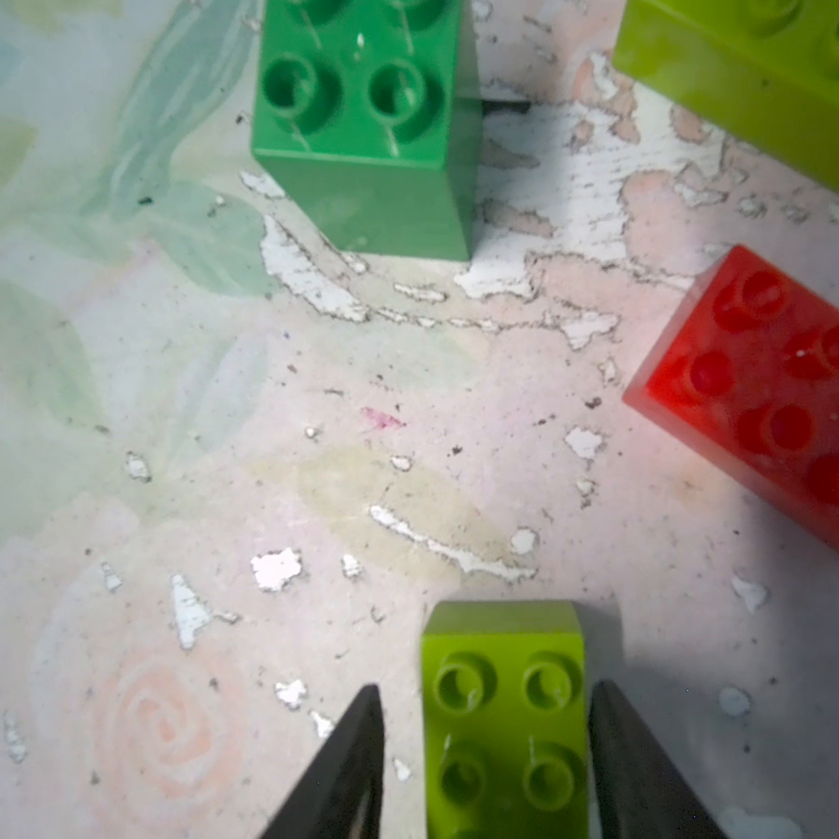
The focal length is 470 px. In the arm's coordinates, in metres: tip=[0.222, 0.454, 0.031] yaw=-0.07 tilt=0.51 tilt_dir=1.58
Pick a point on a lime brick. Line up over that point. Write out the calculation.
Lime brick: at (500, 654)
Spot straight below the gripper: (480, 702)
Error right in the image ~ 0.004 m
Error up in the image ~ 0.011 m
Image right, in the arm's axes = (cos(yaw), sin(yaw)) = (cos(-0.07), sin(-0.07)) = (0.998, -0.070)
Image up, in the arm's axes = (-sin(yaw), cos(yaw)) = (0.070, 0.998)
Move = error right * image right + error up * image up = 0.004 * (0.998, -0.070) + 0.011 * (0.070, 0.998) = (0.005, 0.011) m
Target = tip + move = (0.222, 0.454) + (0.005, 0.011) = (0.227, 0.465) m
Length of the move = sqrt(0.005**2 + 0.011**2) = 0.012 m
Lined up already (within 0.02 m)? 0.012 < 0.02, so yes
